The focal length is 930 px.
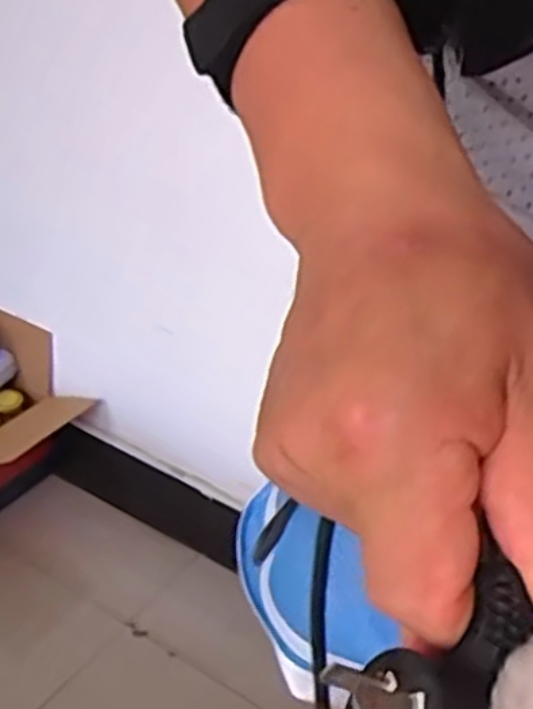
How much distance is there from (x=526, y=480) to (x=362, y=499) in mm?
40

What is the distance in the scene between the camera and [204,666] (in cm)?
116.7

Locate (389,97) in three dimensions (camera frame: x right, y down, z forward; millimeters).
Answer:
(35, -74, 275)

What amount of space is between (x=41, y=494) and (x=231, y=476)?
0.961 ft

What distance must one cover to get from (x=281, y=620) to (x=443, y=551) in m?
0.420

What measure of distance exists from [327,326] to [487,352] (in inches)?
1.62

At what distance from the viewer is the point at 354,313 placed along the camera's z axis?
23.6 cm

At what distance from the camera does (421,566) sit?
0.221m

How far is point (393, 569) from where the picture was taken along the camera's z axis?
226 mm

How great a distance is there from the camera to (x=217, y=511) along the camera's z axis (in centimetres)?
132.2

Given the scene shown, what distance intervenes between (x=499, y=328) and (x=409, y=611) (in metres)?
0.071

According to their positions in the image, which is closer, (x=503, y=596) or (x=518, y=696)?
(x=518, y=696)

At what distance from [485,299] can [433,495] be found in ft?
0.159

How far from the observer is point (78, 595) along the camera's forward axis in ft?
4.055

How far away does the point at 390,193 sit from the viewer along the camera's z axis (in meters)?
0.258

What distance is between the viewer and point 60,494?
53.24 inches

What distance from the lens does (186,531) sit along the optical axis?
131.3 centimetres

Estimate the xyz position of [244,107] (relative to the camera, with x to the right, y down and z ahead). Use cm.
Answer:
(-0.8, -8.2, 31.3)

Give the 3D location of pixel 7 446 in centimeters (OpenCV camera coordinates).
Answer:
(-35.9, 12.9, 125.8)
